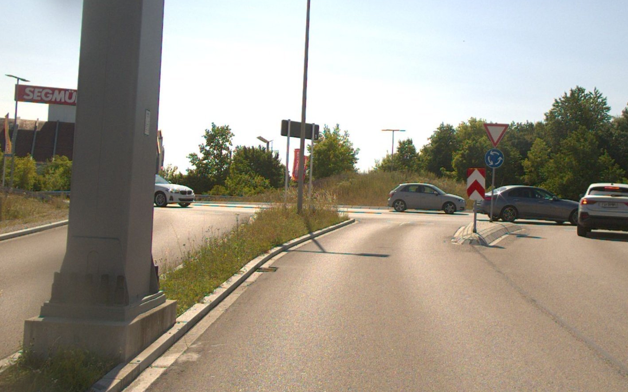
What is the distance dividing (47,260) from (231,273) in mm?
3834

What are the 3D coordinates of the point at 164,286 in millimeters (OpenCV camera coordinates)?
(-1617, 931, 7860)

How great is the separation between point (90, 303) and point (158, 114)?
1.75 m

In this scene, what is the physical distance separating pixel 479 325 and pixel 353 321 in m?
1.31

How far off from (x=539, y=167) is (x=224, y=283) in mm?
73389

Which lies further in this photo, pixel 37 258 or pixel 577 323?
pixel 37 258

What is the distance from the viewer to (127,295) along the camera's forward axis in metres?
5.78

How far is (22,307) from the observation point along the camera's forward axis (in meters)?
7.92

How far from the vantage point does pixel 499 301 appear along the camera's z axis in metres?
8.74

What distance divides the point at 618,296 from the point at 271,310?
4659mm

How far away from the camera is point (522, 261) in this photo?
43.3 feet

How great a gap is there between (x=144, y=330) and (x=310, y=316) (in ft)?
7.23

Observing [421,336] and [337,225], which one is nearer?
[421,336]

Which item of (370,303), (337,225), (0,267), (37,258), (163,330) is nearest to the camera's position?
(163,330)

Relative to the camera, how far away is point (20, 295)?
8.51 m

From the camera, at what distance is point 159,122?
6518mm

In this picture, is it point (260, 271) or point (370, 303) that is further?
point (260, 271)

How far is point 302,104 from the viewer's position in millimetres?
22292

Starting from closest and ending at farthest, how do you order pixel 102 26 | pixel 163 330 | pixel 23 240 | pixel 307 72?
1. pixel 102 26
2. pixel 163 330
3. pixel 23 240
4. pixel 307 72

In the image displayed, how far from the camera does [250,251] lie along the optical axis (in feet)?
40.3

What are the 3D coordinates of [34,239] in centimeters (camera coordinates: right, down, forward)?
(-584, 87, 1518)

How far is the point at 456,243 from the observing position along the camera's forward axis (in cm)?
1751

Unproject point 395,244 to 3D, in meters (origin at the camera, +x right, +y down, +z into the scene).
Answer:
(1.82, 1.04, 16.07)
